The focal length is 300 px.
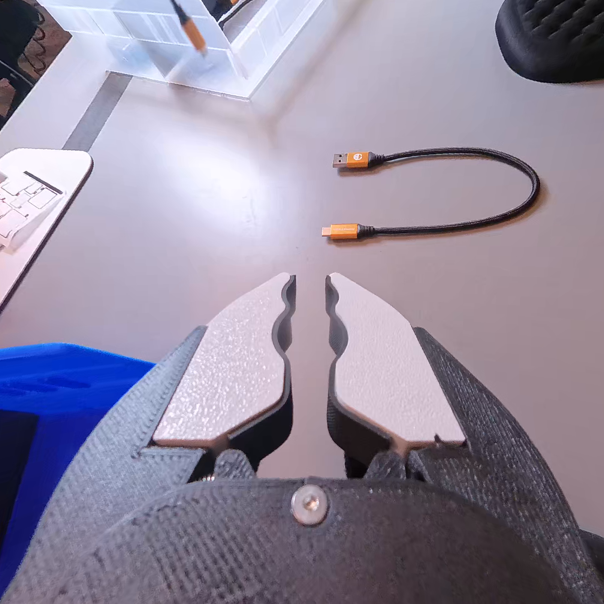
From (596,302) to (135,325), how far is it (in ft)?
1.05

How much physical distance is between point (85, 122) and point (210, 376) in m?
0.47

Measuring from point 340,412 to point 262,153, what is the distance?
280 mm

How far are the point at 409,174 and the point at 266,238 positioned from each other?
0.13m

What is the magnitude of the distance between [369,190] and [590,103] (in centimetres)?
17.4

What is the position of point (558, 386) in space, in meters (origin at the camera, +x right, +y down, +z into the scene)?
(0.142, 0.046, 0.163)

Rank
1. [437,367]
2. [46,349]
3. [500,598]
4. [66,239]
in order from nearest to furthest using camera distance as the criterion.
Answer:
[500,598], [437,367], [46,349], [66,239]

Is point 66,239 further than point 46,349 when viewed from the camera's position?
Yes

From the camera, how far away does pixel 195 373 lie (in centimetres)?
8.0

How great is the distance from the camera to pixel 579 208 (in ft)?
0.63

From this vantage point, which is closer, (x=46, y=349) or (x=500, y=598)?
(x=500, y=598)

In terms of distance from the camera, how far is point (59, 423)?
234mm

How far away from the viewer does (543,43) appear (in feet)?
0.74

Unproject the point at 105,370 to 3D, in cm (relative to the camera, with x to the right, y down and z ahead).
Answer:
(-9.8, 3.4, 15.6)

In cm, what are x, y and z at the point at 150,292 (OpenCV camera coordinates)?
(-12.9, -0.9, 26.2)

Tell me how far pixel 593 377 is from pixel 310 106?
31.0 centimetres

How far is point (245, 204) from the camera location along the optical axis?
0.27m

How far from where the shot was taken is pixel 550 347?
0.558ft

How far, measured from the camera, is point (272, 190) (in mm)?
269

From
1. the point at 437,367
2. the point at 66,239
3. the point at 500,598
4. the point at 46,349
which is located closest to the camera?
the point at 500,598

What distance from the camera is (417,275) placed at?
0.677ft

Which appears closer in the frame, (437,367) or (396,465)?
(396,465)

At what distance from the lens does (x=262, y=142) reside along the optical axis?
11.61 inches
